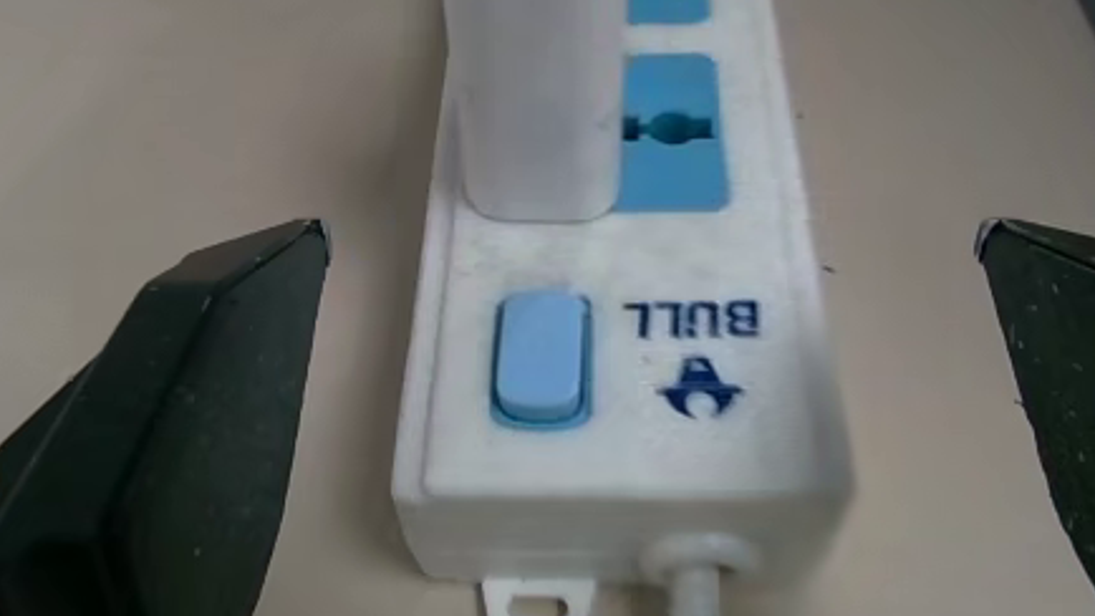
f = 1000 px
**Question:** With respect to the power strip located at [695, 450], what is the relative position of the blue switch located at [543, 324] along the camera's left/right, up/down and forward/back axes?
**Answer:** Left 0.019m, up 0.015m and forward 0.007m

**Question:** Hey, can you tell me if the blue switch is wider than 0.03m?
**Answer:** Nope

